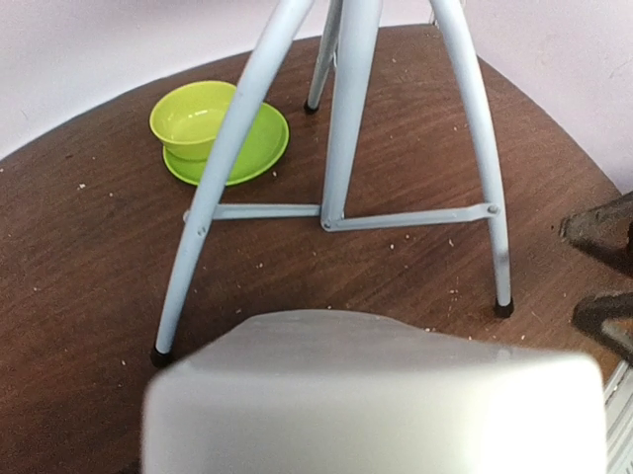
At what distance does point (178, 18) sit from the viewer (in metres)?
0.407

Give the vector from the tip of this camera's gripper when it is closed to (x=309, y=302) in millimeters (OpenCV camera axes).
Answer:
(-15, -3, 203)

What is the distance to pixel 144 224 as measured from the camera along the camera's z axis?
12.66 inches

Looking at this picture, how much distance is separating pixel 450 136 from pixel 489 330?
0.267 meters

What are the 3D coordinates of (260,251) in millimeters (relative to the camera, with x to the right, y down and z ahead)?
(-62, 4, 317)

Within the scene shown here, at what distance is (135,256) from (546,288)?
44.6 centimetres

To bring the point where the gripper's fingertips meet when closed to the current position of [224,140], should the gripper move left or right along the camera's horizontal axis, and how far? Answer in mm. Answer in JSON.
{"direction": "left", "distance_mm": 47}

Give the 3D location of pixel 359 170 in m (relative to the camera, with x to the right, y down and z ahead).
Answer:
(0.040, -0.089, 0.375)

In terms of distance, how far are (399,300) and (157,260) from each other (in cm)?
23.8

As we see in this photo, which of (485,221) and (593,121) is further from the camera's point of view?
(593,121)

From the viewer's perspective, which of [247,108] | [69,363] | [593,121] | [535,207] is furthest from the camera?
[593,121]

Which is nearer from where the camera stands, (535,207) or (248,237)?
(248,237)

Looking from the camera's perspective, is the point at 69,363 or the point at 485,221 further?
the point at 485,221

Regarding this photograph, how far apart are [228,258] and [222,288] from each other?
0.105 feet

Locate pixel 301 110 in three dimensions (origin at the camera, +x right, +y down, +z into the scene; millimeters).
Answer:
(-32, -184, 421)

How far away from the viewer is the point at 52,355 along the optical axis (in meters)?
0.244

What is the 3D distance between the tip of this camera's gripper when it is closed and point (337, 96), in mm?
163

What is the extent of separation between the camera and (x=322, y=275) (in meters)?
0.310

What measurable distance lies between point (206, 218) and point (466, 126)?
413 mm

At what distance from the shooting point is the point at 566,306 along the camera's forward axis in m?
0.309

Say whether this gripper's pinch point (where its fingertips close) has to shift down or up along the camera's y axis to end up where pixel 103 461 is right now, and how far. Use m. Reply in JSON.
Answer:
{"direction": "down", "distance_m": 0.136}

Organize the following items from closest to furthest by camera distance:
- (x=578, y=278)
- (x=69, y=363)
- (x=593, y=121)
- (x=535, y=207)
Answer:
1. (x=69, y=363)
2. (x=578, y=278)
3. (x=535, y=207)
4. (x=593, y=121)

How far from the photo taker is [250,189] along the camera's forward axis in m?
0.352

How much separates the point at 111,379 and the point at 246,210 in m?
0.204

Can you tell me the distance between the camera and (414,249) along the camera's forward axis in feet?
1.083

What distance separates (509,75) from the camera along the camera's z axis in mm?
583

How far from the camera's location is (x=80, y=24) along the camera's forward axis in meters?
0.321
